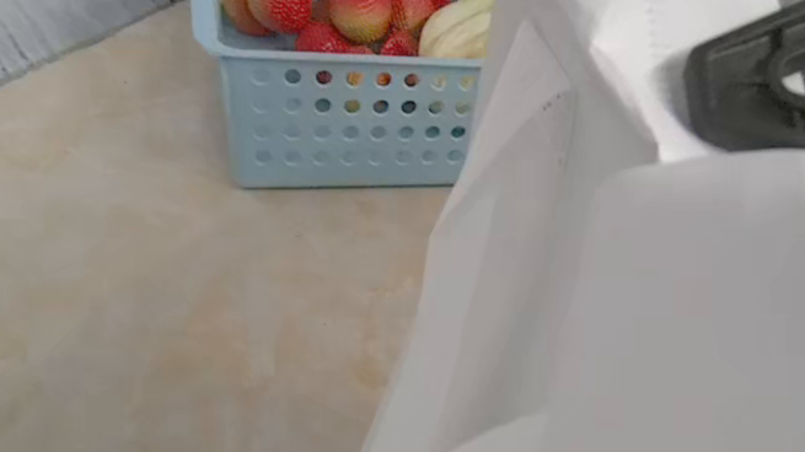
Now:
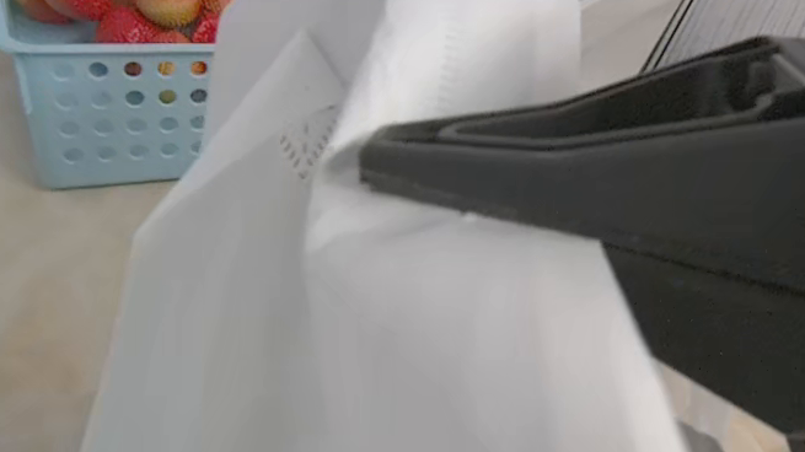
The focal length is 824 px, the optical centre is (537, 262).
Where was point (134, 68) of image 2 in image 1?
[325, 76]
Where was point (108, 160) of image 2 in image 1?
[293, 164]
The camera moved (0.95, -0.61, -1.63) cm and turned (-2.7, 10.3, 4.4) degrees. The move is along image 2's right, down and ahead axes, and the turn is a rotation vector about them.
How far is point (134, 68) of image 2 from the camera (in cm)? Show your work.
In image 1: (325, 76)
Lens distortion: small, but non-square pixels can throw off triangulation
Depth ≈ 39.4 cm
